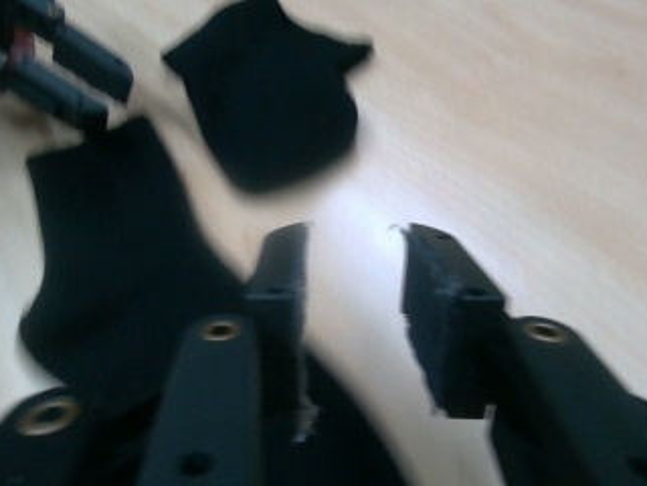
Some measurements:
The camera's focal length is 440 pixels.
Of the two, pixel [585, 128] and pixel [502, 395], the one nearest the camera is pixel [502, 395].
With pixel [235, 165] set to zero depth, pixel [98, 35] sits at 9 centimeters.
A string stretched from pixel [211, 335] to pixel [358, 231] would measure 14 centimeters.
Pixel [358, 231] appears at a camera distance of 20 centimeters.
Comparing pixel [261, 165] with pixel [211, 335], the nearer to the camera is pixel [211, 335].
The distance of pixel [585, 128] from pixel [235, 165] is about 18 centimeters.
